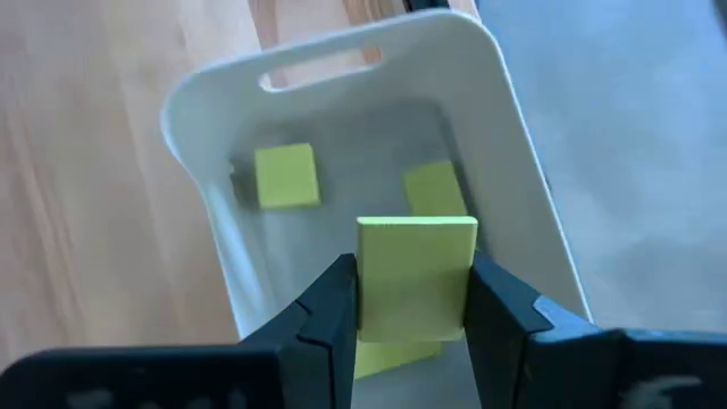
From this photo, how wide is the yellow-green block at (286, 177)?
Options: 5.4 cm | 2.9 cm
2.9 cm
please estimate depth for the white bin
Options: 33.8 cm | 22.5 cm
22.5 cm
